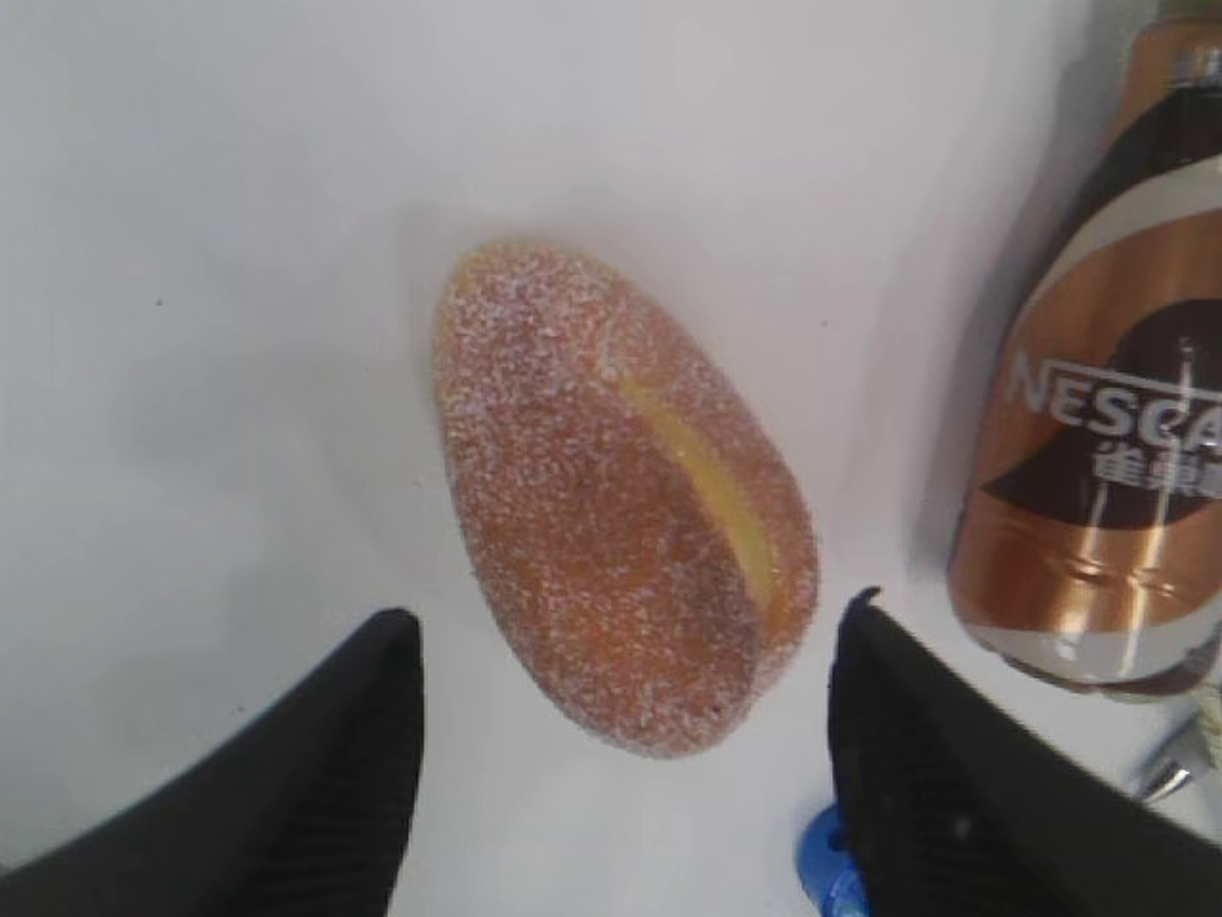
> quick check: the bread at [634, 516] or the bottle at [1089, 549] closer to cam?
The bread is in front.
> Set the gripper width for the bread at [634, 516]: how wide is it?
I'd say 0.056 metres.
> Estimate the physical length of the bread at [634, 516] from the picture.
Maybe 0.097 metres.
